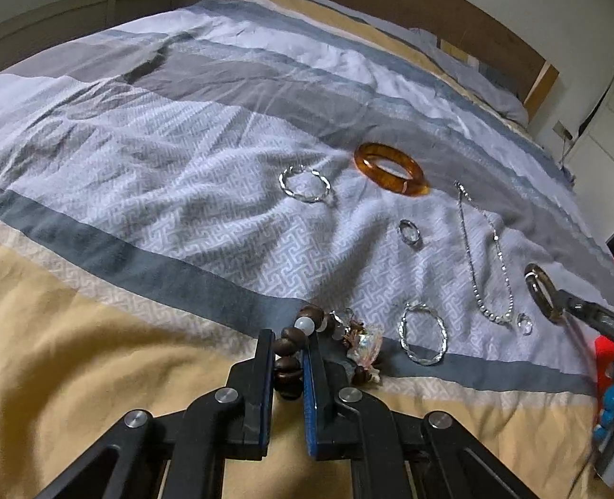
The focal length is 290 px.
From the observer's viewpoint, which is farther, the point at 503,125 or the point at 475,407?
the point at 503,125

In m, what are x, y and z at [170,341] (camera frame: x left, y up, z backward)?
(0.060, -0.041, -0.115)

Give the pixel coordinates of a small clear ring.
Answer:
(409, 232)

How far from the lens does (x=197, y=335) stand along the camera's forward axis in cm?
12.1

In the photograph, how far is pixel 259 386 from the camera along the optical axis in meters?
0.077

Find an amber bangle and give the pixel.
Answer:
[390,170]

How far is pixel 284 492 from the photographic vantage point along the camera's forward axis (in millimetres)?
90

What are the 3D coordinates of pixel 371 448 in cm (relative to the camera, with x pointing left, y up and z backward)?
(-1.5, -4.4, -5.3)

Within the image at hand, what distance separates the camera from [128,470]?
0.040 m

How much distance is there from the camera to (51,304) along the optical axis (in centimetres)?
10.1

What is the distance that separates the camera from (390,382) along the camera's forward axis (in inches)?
5.52

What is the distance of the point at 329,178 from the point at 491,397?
0.203 metres

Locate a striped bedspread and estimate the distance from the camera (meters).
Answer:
[90,319], 0.106 meters

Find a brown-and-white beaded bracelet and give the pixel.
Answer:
[295, 343]

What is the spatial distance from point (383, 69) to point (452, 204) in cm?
56.5

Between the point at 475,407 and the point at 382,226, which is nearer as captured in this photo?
the point at 475,407

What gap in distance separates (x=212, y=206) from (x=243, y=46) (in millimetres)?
421

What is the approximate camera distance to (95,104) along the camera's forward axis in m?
0.198

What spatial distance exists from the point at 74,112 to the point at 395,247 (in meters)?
0.298

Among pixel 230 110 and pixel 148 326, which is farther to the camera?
pixel 230 110

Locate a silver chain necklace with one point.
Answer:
[487,263]

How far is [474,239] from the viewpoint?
0.245 metres
